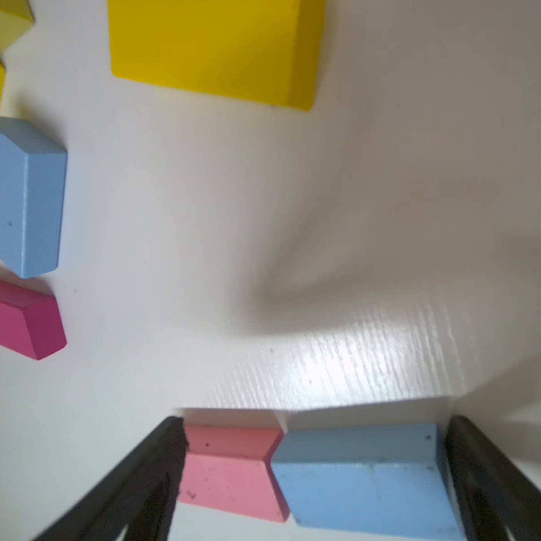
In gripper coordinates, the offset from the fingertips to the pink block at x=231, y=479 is 32 mm to the left, 33 mm down and 8 mm forward.
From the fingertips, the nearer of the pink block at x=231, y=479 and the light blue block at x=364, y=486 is the light blue block.
